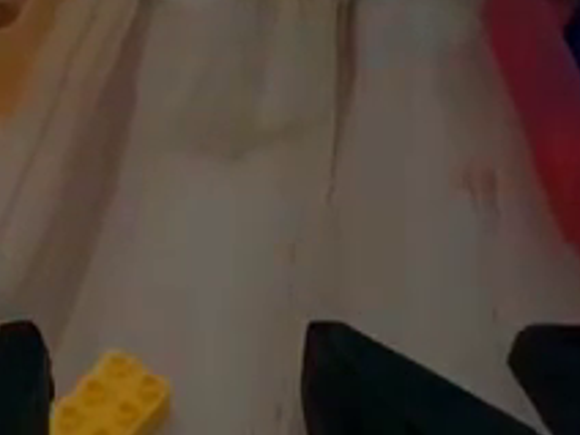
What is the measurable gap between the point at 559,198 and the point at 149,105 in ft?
0.76

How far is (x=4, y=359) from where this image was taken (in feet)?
0.29

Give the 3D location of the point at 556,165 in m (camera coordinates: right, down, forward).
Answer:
(0.142, -0.029, 0.526)

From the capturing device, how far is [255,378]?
1.326ft

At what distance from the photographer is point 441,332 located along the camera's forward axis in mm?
448

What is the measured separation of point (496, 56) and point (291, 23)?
0.446ft

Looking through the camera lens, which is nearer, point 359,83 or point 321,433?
point 321,433

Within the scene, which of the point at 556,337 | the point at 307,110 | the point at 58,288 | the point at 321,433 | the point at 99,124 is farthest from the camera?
the point at 307,110

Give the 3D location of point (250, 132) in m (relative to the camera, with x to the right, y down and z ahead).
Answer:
(-0.025, -0.049, 0.522)

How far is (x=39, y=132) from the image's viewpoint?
19.06 inches

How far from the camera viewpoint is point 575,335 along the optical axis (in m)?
0.33

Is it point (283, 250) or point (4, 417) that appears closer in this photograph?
point (4, 417)

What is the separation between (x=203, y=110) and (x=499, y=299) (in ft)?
0.63

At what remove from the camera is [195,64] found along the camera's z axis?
558mm

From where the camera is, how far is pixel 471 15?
2.167 ft

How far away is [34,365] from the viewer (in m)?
0.09

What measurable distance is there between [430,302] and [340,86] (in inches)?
6.70

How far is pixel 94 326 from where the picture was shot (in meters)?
0.40

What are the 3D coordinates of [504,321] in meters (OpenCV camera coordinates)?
(0.101, 0.051, 0.463)

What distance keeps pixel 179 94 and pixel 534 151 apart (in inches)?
8.28

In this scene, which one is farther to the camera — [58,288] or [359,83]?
[359,83]

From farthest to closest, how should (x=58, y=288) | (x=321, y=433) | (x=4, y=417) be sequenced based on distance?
(x=58, y=288)
(x=321, y=433)
(x=4, y=417)

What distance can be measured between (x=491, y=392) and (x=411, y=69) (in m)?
0.24
